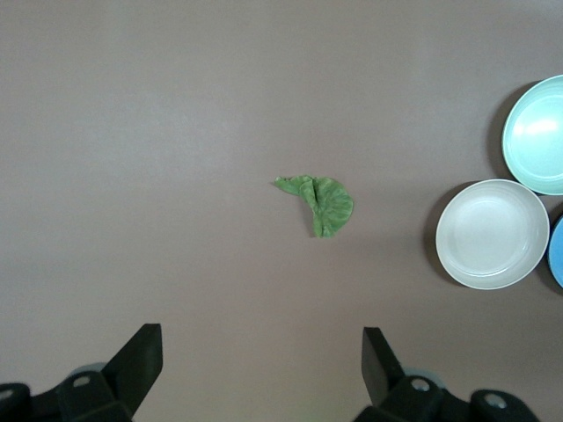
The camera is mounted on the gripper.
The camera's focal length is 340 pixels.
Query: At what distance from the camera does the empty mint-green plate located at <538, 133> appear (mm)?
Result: Its depth is about 580 mm.
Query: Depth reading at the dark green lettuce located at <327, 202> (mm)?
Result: Around 608 mm.
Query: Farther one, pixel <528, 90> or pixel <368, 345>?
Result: Pixel <528, 90> is further.
